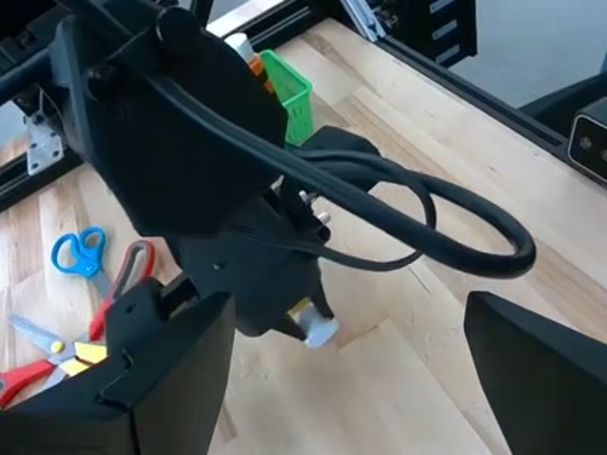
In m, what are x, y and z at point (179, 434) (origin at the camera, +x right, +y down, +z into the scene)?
(-0.020, 0.033, 0.074)

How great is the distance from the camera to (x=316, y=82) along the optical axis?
54.4 centimetres

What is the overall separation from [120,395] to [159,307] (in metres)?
0.201

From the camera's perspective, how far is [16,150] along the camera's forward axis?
2.194ft

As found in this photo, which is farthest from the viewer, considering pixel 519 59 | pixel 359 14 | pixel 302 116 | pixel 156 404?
pixel 519 59

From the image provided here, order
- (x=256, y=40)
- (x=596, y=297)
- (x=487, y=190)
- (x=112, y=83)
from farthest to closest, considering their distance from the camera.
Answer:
(x=256, y=40) > (x=487, y=190) > (x=596, y=297) > (x=112, y=83)

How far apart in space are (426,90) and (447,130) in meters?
0.068

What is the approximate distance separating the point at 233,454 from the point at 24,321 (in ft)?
0.868

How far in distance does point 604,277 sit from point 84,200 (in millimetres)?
523

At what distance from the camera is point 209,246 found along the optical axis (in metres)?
0.207

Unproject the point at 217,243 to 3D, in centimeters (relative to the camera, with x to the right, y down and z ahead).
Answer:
(-3.8, 0.7, 20.6)

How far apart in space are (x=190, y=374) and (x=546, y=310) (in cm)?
28.3

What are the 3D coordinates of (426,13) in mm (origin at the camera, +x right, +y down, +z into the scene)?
(181, -316, 677)

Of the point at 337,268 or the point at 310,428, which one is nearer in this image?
the point at 310,428

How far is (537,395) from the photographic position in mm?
79

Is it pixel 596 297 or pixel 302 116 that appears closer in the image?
pixel 596 297

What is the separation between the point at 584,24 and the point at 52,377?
6.380 ft

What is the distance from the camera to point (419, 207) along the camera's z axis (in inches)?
15.03

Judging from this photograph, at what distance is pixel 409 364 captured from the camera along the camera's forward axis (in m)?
0.305

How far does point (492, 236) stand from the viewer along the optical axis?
1.127 feet

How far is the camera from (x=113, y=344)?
249 mm

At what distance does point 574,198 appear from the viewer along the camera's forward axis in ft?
1.110
